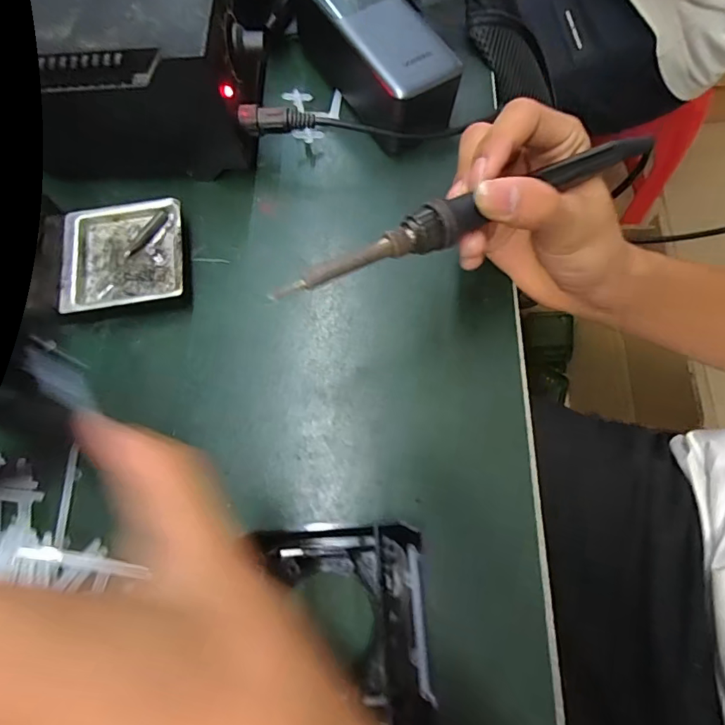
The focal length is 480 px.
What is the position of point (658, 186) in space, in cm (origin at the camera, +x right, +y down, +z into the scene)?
(59.4, -35.4, 96.3)

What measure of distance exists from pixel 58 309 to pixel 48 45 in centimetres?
13.8

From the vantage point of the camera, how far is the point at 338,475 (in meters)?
0.263

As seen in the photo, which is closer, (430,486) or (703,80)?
(430,486)

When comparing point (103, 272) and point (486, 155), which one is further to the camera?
point (103, 272)

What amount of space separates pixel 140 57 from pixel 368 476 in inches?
9.95

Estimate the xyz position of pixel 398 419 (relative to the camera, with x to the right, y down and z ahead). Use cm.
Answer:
(2.1, 3.2, 27.3)

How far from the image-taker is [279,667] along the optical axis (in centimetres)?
11.1

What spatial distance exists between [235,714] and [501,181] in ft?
0.694

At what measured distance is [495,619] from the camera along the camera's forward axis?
0.793 feet

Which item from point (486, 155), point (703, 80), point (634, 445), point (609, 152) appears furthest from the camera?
point (703, 80)

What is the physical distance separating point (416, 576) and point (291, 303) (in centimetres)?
17.0

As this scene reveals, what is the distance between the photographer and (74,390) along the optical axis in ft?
0.643

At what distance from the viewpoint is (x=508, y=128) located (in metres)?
0.222

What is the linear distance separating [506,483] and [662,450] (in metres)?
0.242

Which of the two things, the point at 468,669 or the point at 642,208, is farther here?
the point at 642,208

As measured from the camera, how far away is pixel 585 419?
1.491 ft

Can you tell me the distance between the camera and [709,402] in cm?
57.8

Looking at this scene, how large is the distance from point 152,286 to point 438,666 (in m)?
0.258

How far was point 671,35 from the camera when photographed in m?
0.529

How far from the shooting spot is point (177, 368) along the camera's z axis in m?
0.289

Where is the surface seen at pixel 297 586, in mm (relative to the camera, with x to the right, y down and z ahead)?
(-33, 113, 243)

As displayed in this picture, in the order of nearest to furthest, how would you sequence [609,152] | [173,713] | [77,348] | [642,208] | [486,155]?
[173,713] < [486,155] < [609,152] < [77,348] < [642,208]
